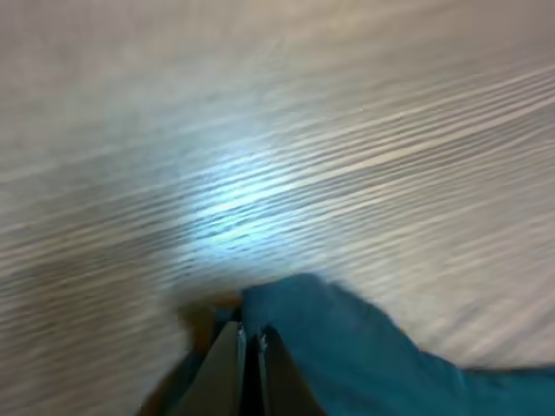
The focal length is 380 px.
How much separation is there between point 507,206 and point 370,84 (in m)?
0.110

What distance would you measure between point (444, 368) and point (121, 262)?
0.179 meters

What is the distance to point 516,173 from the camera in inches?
9.35

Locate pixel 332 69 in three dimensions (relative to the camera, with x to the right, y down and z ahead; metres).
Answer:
(0.030, -0.077, 0.212)

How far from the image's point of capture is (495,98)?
240 millimetres

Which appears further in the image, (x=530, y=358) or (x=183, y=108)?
(x=530, y=358)

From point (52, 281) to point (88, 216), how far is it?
3.3cm

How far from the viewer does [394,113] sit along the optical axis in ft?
0.720

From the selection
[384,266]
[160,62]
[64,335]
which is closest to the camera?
[64,335]

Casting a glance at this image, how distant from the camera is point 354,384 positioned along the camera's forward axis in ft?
0.648

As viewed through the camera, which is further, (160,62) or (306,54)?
(306,54)

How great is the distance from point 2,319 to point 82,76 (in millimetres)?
118

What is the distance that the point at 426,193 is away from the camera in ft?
0.719

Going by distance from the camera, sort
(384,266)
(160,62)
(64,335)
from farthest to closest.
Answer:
(384,266) > (160,62) > (64,335)

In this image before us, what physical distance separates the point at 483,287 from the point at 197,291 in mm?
163

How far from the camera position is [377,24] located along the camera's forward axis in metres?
0.223

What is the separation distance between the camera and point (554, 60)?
10.08 inches

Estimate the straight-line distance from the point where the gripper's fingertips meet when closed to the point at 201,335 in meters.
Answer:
0.092

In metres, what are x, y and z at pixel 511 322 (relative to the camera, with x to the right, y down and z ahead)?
(0.135, 0.067, 0.225)

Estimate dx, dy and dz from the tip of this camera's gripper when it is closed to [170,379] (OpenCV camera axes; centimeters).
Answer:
(-4.3, 4.6, 7.7)

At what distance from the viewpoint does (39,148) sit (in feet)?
0.549

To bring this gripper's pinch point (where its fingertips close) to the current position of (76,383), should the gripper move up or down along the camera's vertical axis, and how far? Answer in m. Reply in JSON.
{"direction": "down", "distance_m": 0.045}

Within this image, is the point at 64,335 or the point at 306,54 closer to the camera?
the point at 64,335

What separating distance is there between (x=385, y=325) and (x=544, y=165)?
14.7 centimetres

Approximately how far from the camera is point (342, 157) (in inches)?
8.18

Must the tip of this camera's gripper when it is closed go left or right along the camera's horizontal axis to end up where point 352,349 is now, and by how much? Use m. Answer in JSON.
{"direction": "right", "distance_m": 0.046}

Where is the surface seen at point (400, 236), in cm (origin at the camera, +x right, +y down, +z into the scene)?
(6.8, 1.6, 21.2)
